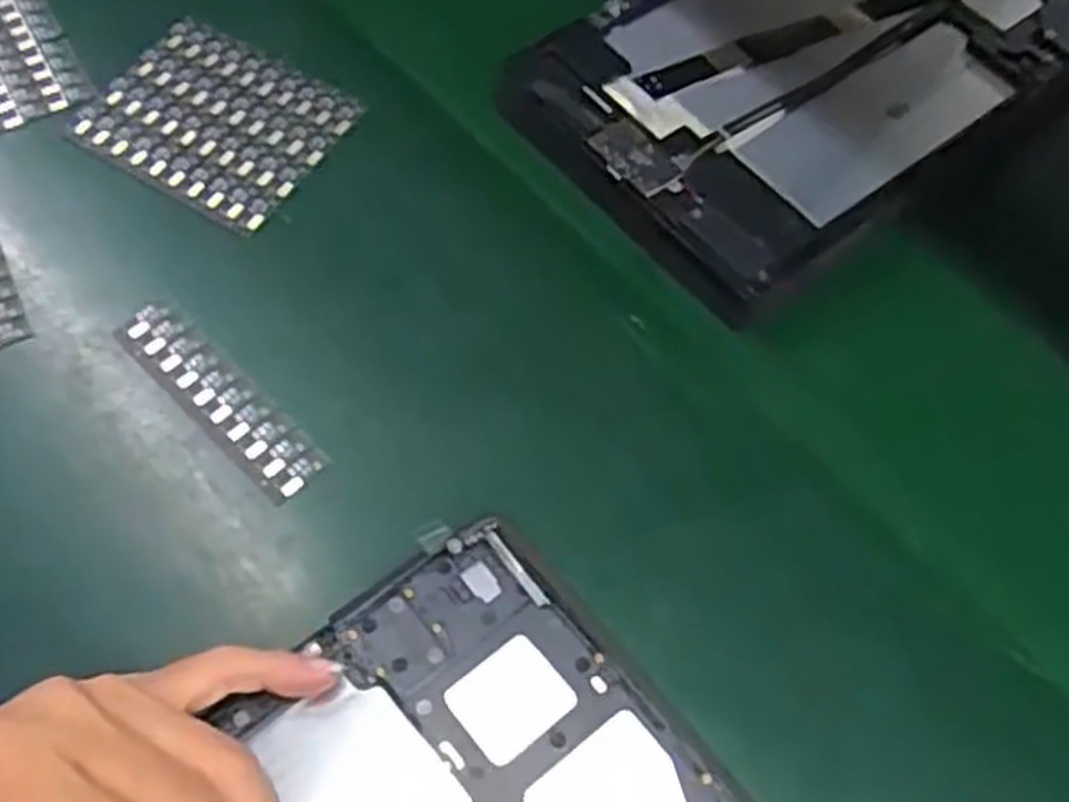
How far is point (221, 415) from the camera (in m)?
0.37
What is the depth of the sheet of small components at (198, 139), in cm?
43.6
